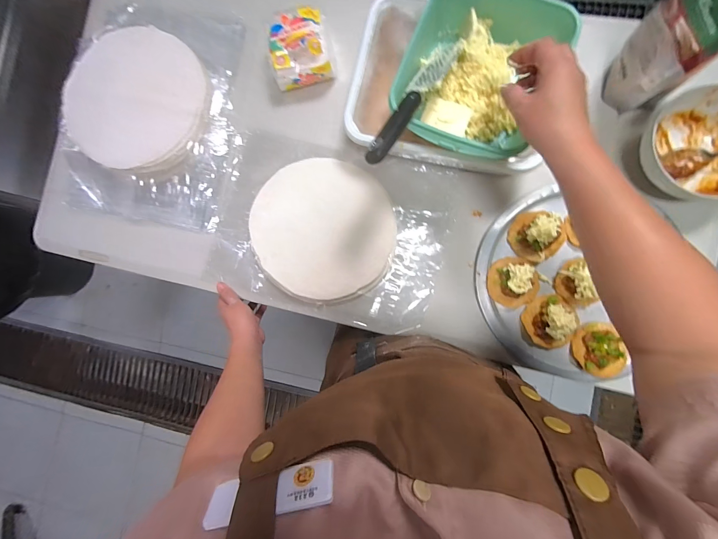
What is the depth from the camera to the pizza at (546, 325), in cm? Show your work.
Edge pixels: (520, 321), (579, 321)
Real size parallel to the image plane ≈ 9.0 cm
Size in pixels = 579 - 520 = 59 px
Focal length ≈ 310 px
Depth = focal length × real size / size in pixels = 310 × 9.0 / 59 = 47.3 cm
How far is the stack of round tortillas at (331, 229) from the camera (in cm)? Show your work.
Edge pixels: (247, 227), (397, 227)
Real size parallel to the image plane ≈ 26.0 cm
Size in pixels = 397 - 247 = 150 px
Depth = focal length × real size / size in pixels = 310 × 26.0 / 150 = 53.7 cm
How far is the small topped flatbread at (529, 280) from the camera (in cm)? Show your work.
Edge pixels: (486, 282), (540, 282)
Real size parallel to the image plane ≈ 8.5 cm
Size in pixels = 540 - 486 = 54 px
Depth = focal length × real size / size in pixels = 310 × 8.5 / 54 = 48.8 cm
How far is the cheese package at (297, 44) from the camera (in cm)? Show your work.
Edge pixels: (288, 10), (305, 87)
Real size parallel to the image plane ≈ 13.7 cm
Size in pixels = √((305 - 288)² + (87 - 10)²) = 79 px
Depth = focal length × real size / size in pixels = 310 × 13.7 / 79 = 53.8 cm
